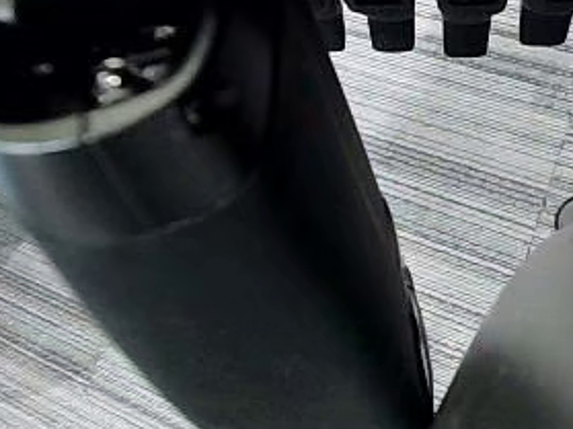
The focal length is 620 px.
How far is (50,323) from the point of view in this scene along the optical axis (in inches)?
35.71

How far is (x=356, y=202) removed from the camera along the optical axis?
2.75 inches

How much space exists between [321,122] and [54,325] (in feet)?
2.957

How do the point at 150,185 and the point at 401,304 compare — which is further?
the point at 401,304

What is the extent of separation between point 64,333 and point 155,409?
0.541ft

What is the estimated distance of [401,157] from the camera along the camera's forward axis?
663 mm

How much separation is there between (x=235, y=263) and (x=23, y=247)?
0.932m

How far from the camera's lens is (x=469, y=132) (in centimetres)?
62.4

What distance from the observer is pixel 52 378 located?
906 mm

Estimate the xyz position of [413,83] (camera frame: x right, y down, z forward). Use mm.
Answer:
(137, -143, 656)

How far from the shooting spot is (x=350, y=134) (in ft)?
0.228

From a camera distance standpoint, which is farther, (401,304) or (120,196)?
(401,304)

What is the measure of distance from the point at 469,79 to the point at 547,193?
148mm

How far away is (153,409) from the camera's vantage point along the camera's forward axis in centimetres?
82.6

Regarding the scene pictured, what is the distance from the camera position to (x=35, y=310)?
0.920 meters

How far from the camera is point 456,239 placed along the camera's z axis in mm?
632

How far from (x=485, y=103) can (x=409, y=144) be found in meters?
0.094

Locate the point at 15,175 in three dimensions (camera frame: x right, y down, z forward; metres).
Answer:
(-0.021, -0.003, 0.055)

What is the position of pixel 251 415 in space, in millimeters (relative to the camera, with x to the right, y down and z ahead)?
(-4, 23, 77)

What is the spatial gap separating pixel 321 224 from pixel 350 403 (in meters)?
0.027
